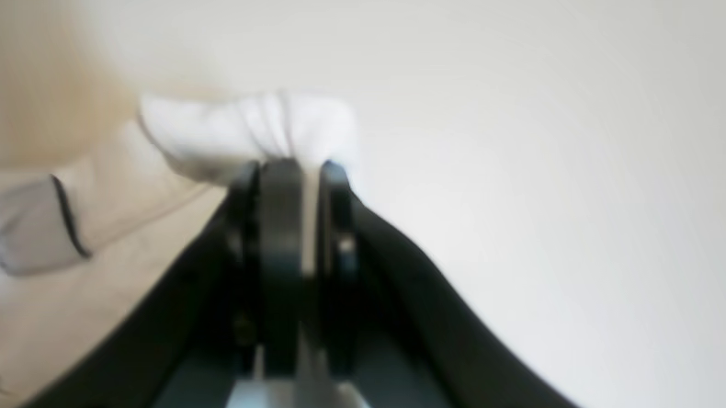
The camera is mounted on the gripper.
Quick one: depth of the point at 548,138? Around 21.6 centimetres.
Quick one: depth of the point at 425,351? Around 6.8 centimetres.
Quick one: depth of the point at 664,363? Around 20.2 centimetres.
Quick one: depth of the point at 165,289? Around 7.7 centimetres.
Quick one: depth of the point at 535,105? Around 21.8 centimetres.
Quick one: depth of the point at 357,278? Around 9.0 centimetres.
